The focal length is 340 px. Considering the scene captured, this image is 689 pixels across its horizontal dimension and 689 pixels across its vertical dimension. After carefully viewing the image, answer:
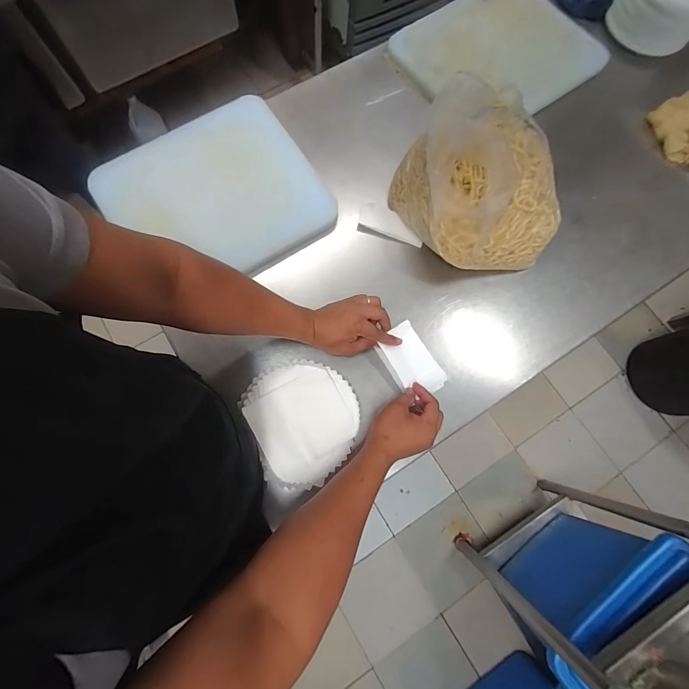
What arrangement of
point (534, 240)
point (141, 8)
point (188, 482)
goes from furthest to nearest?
point (141, 8) → point (534, 240) → point (188, 482)

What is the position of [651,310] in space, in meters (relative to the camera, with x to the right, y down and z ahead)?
(1.365, -0.156, 1.581)

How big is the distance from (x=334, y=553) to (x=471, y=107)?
2.089 feet

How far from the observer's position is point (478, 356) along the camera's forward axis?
64.6cm

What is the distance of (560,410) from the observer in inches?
57.47

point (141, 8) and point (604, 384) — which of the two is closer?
point (141, 8)

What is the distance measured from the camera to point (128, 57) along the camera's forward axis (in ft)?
3.634

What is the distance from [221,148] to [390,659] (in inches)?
65.99

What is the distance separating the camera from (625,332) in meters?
1.535

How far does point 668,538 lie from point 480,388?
69.0cm

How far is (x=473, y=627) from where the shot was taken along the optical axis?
52.49 inches

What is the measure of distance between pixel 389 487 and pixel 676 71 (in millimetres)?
1458

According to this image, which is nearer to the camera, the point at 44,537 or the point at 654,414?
the point at 44,537

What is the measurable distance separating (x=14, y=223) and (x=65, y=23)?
1329mm

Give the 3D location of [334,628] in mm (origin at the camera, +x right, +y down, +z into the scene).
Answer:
(-40, 1036, 1275)

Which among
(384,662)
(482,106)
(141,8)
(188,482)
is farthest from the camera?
(384,662)

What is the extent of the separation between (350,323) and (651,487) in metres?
1.584

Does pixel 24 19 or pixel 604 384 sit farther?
pixel 604 384

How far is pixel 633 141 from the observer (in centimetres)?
75.6

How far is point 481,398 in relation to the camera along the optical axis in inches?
24.61

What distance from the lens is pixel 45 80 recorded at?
0.909 m

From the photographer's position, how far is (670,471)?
4.705 ft

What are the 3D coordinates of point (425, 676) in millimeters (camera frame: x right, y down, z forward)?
(281, 1168, 1244)
